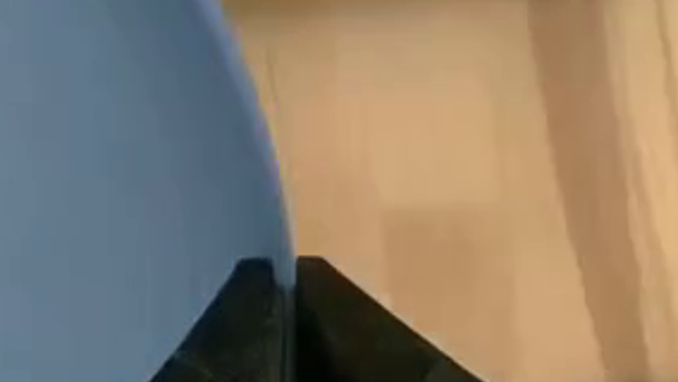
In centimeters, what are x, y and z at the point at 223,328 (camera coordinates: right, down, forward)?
(-1.2, 1.4, 8.1)

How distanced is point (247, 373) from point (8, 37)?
73mm

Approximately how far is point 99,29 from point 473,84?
0.655 feet

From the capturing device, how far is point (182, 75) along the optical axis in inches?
4.46

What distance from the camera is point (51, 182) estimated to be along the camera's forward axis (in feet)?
0.395

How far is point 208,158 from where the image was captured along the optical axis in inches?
4.56

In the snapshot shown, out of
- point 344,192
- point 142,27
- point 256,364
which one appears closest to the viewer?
point 256,364

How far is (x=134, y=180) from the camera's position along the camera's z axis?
119 mm

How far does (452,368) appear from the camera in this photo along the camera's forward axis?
76mm

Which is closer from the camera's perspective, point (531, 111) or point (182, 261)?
point (182, 261)

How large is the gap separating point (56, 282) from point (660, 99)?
0.824 ft

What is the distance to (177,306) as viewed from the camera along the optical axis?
0.403ft

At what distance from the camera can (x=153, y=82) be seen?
0.375ft

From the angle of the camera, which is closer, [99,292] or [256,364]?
[256,364]

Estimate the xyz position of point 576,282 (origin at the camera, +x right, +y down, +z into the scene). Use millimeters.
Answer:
(87, 34, 307)

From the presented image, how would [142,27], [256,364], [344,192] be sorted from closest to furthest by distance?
[256,364]
[142,27]
[344,192]

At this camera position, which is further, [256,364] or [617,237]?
[617,237]

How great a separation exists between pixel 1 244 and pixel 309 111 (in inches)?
6.68

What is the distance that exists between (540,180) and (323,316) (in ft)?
0.747

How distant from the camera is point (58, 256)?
0.124 meters

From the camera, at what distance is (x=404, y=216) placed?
292 mm

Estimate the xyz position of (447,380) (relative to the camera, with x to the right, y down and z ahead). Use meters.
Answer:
(0.009, 0.017, 0.073)

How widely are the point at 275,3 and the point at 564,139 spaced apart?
0.387 feet
